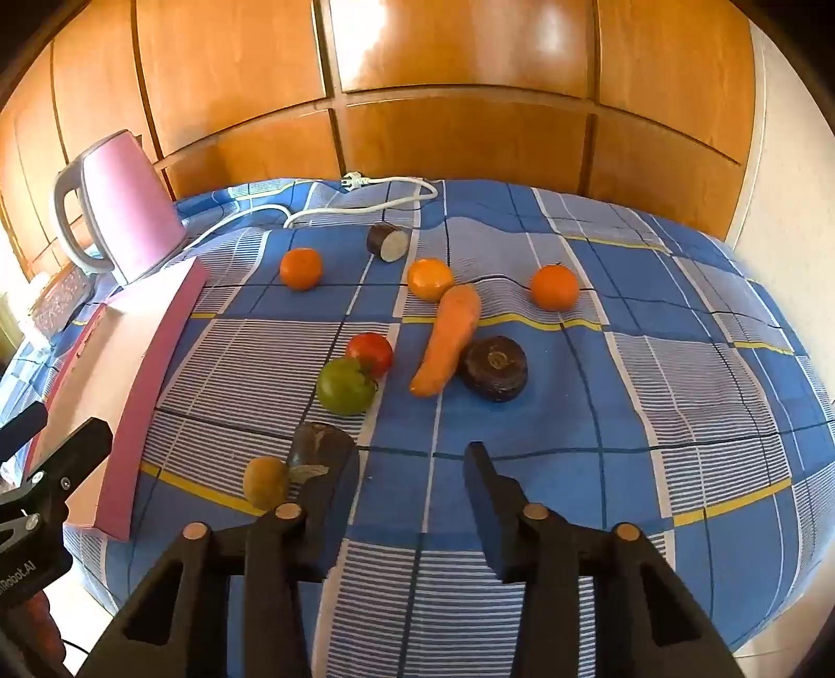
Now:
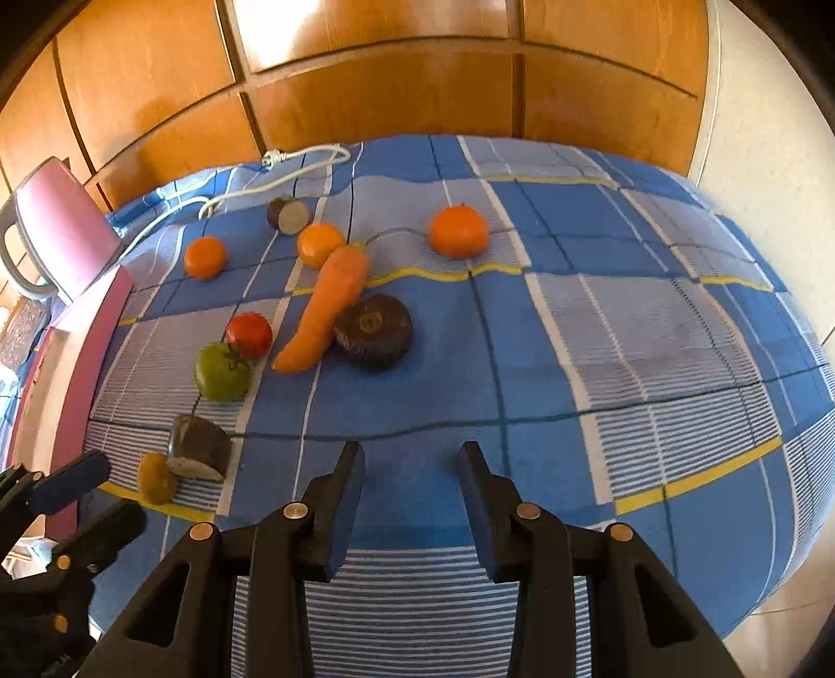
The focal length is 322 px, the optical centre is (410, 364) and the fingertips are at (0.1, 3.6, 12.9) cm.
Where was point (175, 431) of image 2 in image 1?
[303, 438]
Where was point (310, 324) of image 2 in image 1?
[439, 353]
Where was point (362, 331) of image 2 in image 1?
[492, 367]
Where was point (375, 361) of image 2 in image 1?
[501, 393]
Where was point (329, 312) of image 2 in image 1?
[455, 345]
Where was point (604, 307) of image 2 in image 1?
[663, 364]
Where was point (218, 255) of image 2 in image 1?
[317, 268]
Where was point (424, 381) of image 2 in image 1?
[536, 413]
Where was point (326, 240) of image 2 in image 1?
[442, 276]
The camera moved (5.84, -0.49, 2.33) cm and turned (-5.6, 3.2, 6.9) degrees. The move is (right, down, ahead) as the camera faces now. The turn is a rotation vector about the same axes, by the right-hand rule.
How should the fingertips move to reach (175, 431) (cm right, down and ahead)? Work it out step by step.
Match in image 1: (303, 438)
Lens distortion: too large to triangulate
Estimated depth ≈ 12.2 cm
Right of the camera ≈ -11.3 cm
Down from the camera ≈ 3.2 cm
From the fingertips = (right, down, depth) − fingertips = (-11.3, 3.2, 12.2) − (0.1, 3.6, 12.9) = (-11.4, -0.4, -0.7) cm
Between the fingers? no
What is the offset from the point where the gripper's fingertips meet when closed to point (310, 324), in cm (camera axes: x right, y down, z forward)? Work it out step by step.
Match in image 1: (439, 353)
Lens distortion: small
Without the rotation = (439, 353) rotated by (5.6, -3.2, -6.9) degrees = (418, 319)
Parallax in x = 418 − 310 = 108 px
Pixels from centre = 418 − 410 = 8 px
Depth = (focal length × move right − pixels from centre × move ahead) / parallax = (322 × 5.84 − 8 × 2.33) / 108 = (1880.48 − 18.64) / 108 = 1861.84 / 108 = 17.2 cm
Right of the camera ≈ -5.6 cm
Down from the camera ≈ -2.2 cm
From the fingertips = (right, down, depth) − fingertips = (-5.6, -2.2, 17.2) − (0.1, 3.6, 12.9) = (-5.7, -5.8, 4.3) cm
Between the fingers? no
